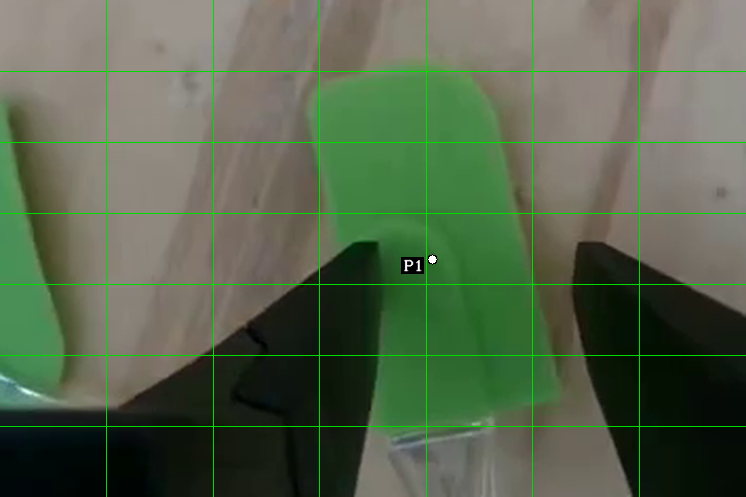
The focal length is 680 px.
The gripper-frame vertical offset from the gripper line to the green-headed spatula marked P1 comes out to 0.004 m up.
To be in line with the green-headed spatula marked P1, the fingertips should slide 0.007 m to the left.
